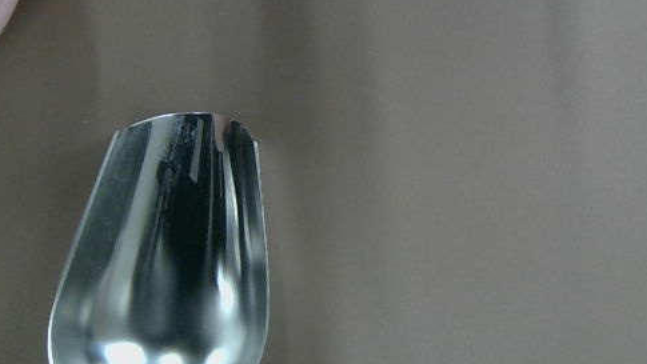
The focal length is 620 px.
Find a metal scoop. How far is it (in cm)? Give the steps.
Position in the image: (160, 319)
Endpoints: (66, 266), (267, 266)
Apparent size = 267 - 66 = 201 px
Real size ≈ 8.9 cm
Depth = focal length × real size / apparent size = 620 × 8.9 / 201 = 27.5 cm
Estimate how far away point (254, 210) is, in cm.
29.8
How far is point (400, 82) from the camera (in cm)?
32.3
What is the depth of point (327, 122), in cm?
32.1
